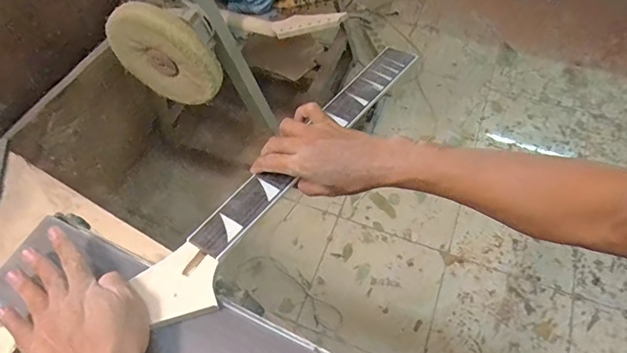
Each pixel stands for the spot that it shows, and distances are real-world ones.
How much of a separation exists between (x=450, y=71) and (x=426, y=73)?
10.3cm

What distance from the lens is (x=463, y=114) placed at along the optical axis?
67.68 inches

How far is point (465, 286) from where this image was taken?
1389 mm

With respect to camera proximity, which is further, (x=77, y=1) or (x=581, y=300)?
(x=581, y=300)

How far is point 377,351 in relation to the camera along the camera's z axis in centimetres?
130.7

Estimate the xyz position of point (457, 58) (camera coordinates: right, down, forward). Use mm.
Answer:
(619, -507, 1853)

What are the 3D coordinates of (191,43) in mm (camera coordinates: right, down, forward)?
(-244, -267, 861)

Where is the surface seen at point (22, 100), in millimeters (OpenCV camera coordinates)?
(-719, -187, 1060)

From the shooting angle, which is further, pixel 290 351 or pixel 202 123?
pixel 202 123

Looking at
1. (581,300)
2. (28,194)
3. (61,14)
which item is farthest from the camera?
(581,300)

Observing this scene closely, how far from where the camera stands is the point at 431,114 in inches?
68.60

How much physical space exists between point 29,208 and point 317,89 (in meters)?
1.168

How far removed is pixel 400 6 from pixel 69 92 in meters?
1.674

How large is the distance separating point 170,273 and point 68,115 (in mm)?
920

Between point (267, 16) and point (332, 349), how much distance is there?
0.998m

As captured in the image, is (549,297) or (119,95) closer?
(549,297)

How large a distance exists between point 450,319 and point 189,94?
1.018m

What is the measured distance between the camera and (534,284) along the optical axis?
53.56 inches

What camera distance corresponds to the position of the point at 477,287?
1.381m

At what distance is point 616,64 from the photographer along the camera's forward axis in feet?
5.362

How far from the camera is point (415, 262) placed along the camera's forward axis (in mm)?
1445

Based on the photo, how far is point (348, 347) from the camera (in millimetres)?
1318

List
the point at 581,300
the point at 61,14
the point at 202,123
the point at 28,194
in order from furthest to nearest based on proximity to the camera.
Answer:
the point at 202,123
the point at 581,300
the point at 61,14
the point at 28,194
